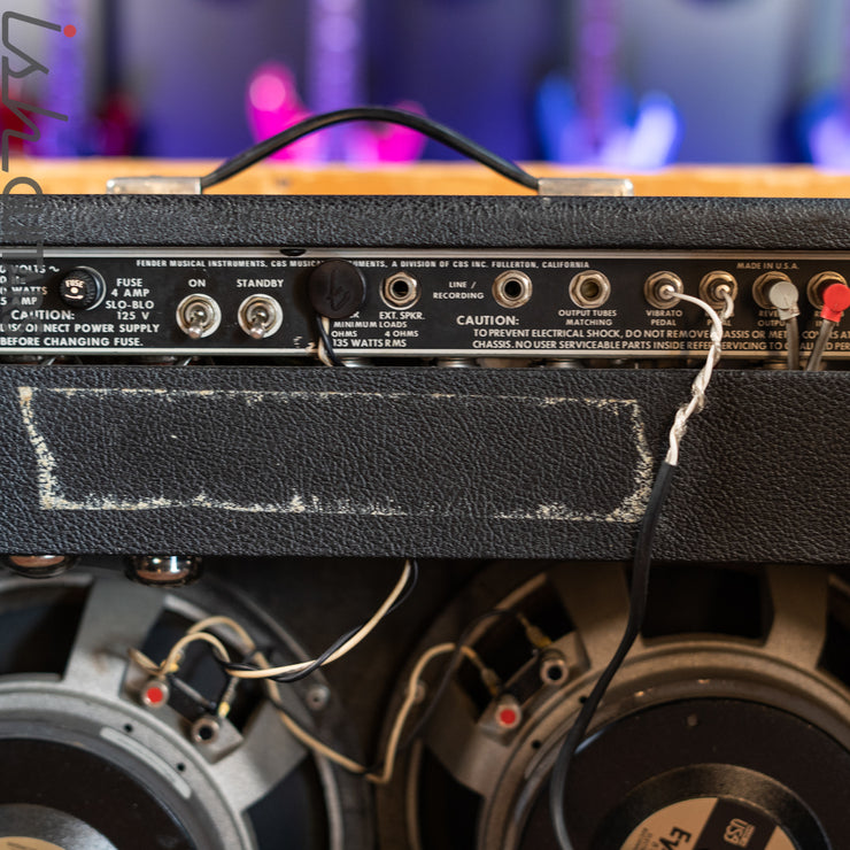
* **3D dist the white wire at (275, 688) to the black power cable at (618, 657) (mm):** 196
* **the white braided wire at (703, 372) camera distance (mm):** 479
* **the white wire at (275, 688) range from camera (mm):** 599
